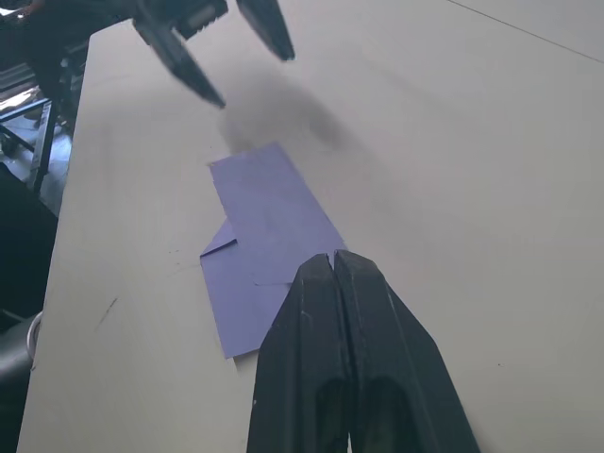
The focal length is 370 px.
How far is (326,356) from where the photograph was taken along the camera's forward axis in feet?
0.202

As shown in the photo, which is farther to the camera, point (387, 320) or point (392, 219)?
point (392, 219)

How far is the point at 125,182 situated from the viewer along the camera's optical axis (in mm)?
278

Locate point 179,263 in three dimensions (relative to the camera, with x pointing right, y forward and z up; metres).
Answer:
(-0.069, 0.207, -0.022)

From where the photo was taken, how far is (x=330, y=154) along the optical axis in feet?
0.782

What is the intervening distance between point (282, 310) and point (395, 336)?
0.073 ft

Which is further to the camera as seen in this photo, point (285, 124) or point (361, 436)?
point (285, 124)

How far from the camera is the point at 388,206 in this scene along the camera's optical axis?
0.655 ft

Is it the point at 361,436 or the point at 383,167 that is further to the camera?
the point at 383,167

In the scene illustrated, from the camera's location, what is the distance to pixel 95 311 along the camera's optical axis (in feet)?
0.669

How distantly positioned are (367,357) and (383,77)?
0.267m

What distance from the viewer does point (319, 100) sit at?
28.3cm

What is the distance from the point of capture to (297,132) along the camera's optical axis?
0.859 feet

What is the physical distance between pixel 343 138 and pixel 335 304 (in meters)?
0.192

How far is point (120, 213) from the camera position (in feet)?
0.836

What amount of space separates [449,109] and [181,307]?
206 mm

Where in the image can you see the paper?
(268, 227)

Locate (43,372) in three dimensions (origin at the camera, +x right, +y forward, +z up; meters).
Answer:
(-0.135, 0.189, -0.077)
